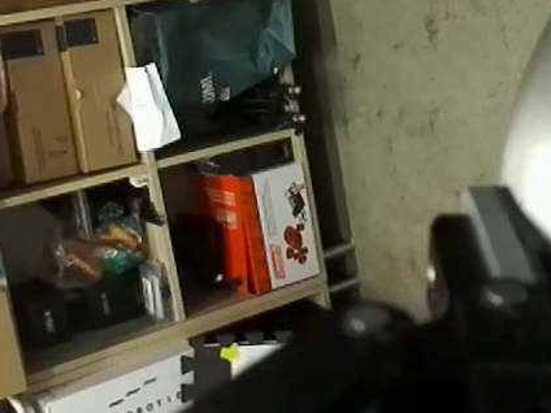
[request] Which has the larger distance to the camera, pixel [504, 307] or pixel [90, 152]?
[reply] pixel [90, 152]
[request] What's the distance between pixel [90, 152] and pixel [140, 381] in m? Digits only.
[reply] 0.59
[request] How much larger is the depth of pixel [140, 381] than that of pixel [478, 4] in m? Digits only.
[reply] 0.41
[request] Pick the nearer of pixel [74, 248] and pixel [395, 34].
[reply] pixel [395, 34]
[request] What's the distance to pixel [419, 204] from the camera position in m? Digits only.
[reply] 2.24
